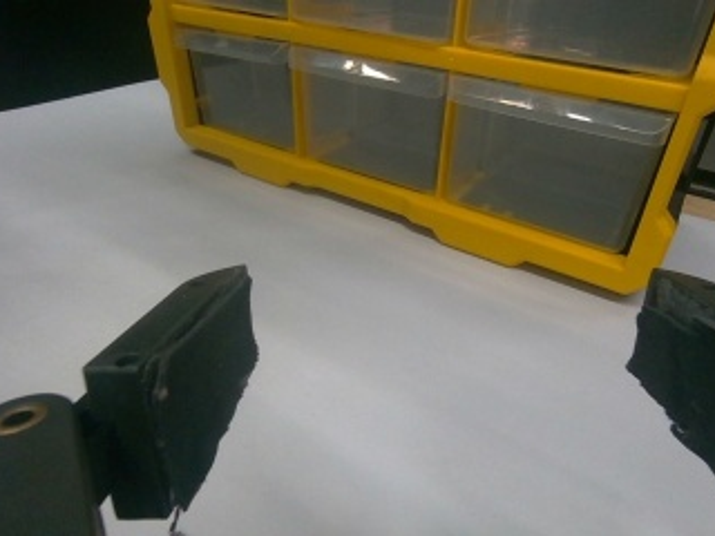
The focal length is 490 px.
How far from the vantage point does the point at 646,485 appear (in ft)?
0.58

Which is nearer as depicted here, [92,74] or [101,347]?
[101,347]

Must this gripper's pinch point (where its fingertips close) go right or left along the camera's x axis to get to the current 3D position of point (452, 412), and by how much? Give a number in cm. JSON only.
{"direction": "right", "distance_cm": 2.4}

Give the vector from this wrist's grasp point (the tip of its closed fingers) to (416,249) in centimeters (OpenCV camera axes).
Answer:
(2.2, -1.9, 20.5)

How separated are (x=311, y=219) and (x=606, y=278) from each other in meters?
0.20

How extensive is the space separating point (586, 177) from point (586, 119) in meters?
0.03

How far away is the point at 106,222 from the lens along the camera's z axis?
342mm

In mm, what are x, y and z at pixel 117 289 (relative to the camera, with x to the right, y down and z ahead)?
(-133, 12, 281)

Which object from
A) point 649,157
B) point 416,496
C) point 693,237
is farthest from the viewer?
point 693,237

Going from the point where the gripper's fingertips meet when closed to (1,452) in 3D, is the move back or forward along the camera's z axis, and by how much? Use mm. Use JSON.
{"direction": "back", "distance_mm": 51}

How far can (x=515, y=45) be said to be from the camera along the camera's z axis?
24.8 cm

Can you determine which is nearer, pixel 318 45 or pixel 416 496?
pixel 416 496

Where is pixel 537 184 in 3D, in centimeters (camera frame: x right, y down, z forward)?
(10.4, -4.9, 27.4)

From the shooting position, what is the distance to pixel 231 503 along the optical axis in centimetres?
17.6

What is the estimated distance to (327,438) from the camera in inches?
7.76

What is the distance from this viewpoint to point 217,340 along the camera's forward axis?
0.08m

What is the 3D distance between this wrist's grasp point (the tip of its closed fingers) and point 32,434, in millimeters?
77

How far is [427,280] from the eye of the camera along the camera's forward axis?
0.29 meters

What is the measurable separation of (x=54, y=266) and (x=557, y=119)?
29.6 cm

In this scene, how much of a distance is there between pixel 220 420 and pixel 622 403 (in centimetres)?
19.2

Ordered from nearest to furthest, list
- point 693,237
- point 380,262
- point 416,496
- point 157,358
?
point 157,358 → point 416,496 → point 380,262 → point 693,237

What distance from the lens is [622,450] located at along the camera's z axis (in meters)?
0.19

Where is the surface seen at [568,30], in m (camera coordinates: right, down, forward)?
(0.104, -0.117, 0.230)

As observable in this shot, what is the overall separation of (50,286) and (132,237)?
0.06 metres

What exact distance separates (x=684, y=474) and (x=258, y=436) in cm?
16.9

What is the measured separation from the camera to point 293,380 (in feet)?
0.73
